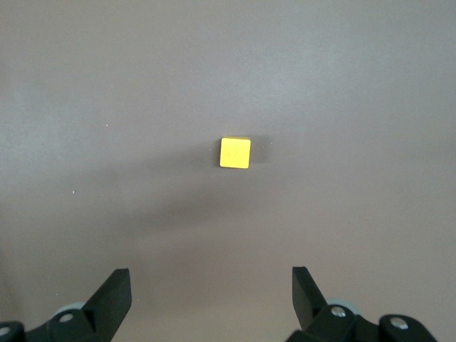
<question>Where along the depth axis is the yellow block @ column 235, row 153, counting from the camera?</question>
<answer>about 49 centimeters</answer>
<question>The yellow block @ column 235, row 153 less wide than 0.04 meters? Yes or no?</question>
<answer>no</answer>
